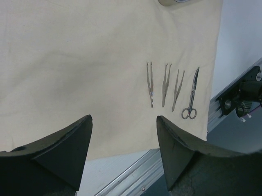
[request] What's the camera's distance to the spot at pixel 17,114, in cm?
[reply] Close to 25.5 centimeters.
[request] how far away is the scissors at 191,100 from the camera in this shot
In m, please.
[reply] The camera is 0.413 meters from the scissors at 191,100.
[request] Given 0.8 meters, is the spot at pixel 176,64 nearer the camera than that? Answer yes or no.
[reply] yes
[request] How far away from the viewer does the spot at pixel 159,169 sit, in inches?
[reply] 16.2 inches from the camera.
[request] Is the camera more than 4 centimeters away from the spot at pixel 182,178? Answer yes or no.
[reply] yes
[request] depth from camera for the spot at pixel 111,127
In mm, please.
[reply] I'd estimate 330 millimeters.
